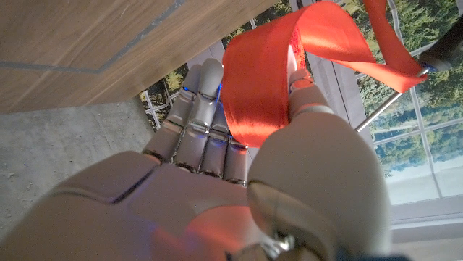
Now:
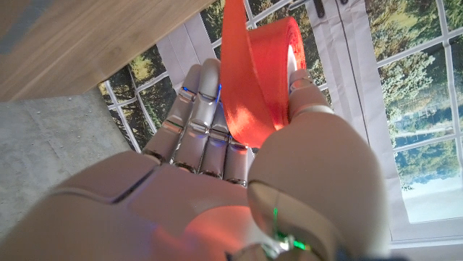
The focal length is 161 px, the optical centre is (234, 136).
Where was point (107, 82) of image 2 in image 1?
[146, 91]
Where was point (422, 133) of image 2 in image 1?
[394, 130]
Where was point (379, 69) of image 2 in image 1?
[357, 80]
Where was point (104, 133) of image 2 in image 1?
[140, 132]
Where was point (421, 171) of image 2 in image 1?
[397, 160]
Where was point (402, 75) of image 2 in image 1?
[375, 84]
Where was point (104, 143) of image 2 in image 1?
[140, 140]
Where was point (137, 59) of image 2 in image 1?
[171, 74]
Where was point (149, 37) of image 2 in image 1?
[183, 58]
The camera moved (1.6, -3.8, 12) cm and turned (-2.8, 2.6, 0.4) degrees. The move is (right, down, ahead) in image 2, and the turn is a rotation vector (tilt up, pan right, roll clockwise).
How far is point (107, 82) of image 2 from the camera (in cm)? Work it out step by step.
Match in image 1: (146, 91)
Lens distortion: small
With the camera's turn undone = (146, 91) rotated by (2.8, -2.6, -0.4) degrees = (134, 82)
Parallax in x = 134 - 107 = 27 px
Pixels from centre = 134 - 234 = -100 px
Depth = (focal length · move right - pixels from centre · move ahead) / parallax = (161 · 1.6 - (-100) · 12) / 27 = (257.6 - (-1200)) / 27 = 1457.6 / 27 = 54.0 cm
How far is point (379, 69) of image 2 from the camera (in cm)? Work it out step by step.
Match in image 1: (357, 80)
Lens distortion: small, but non-square pixels can throw off triangulation
Depth by eye ≈ 35.5 cm
